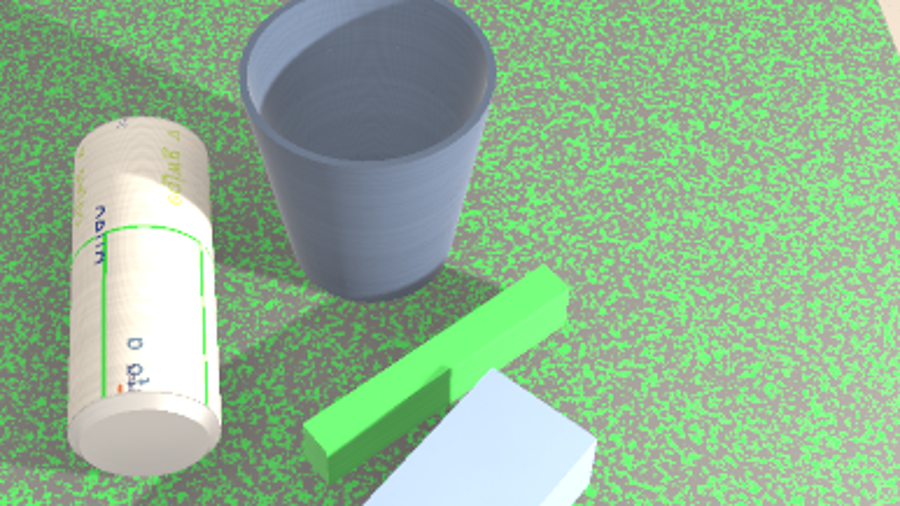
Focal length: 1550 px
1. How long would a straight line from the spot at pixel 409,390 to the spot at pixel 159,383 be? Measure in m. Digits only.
0.090
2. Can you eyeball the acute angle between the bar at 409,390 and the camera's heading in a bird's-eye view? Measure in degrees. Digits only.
49
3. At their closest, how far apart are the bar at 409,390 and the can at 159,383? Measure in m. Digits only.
0.029
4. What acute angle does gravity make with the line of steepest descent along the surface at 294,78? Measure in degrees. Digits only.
8
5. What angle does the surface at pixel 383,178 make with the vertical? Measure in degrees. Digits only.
7
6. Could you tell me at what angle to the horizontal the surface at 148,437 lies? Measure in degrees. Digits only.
90
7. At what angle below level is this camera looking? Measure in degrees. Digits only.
53
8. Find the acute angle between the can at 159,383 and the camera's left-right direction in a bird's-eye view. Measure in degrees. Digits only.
82
